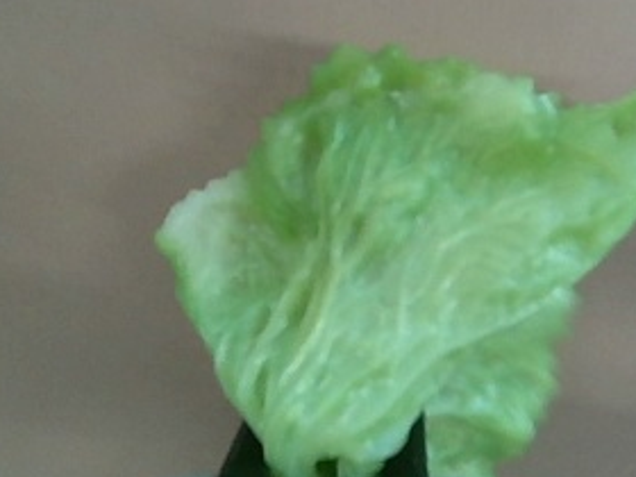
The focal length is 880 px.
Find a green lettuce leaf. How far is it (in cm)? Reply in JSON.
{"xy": [375, 278], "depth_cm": 13.5}
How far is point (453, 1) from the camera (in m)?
0.17
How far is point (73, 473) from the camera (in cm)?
19.3
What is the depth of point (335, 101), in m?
0.15
